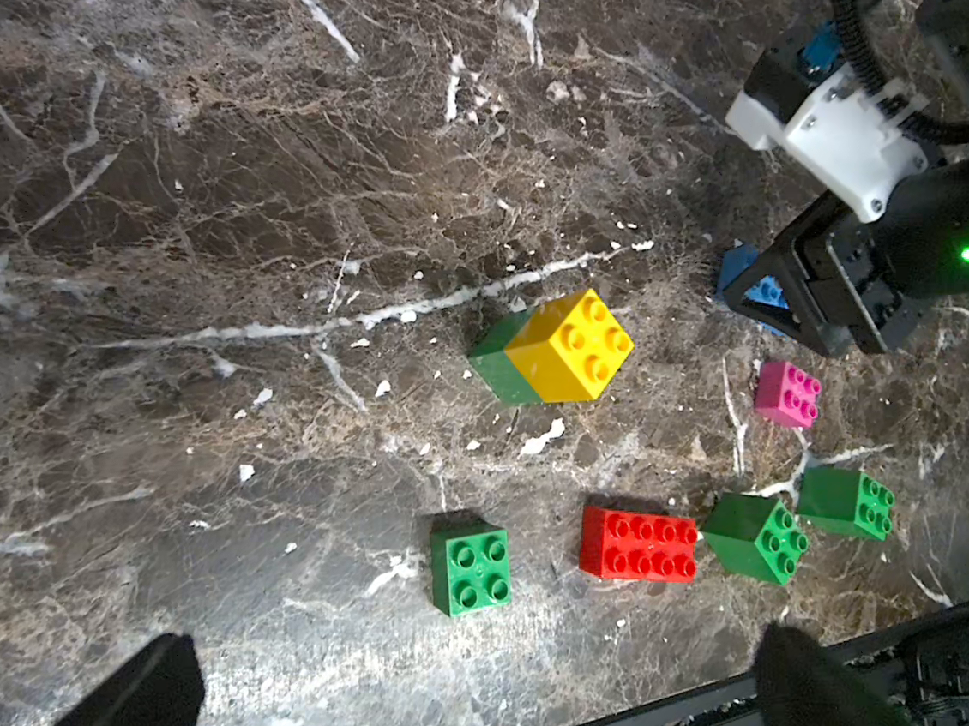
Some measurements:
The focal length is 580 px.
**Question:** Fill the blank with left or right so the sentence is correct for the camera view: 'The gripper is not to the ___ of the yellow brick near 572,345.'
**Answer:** Right

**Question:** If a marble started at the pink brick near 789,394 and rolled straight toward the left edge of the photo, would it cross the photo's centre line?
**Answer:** Yes

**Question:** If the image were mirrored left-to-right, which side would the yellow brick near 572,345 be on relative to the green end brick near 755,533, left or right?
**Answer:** Right

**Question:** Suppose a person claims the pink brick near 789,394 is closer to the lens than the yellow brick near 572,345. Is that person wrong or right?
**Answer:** Wrong

